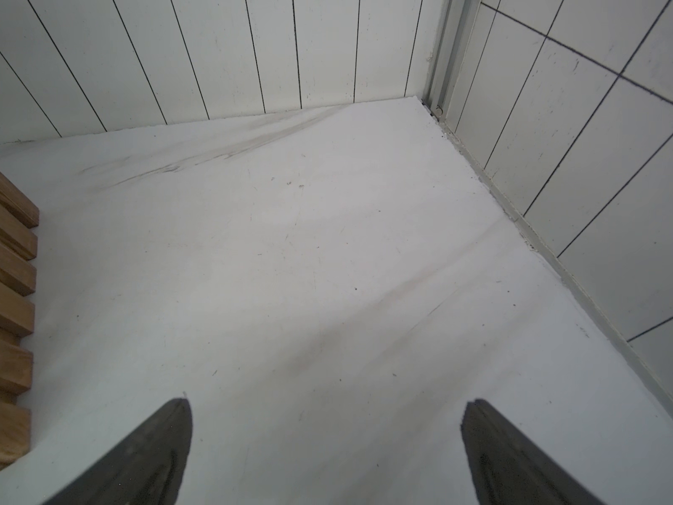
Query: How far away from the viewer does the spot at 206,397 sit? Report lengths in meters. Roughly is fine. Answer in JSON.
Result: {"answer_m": 0.16}
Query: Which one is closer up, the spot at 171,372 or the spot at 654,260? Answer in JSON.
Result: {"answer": "spot at 171,372"}
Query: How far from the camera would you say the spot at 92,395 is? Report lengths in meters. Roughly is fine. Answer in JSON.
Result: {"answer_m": 0.16}
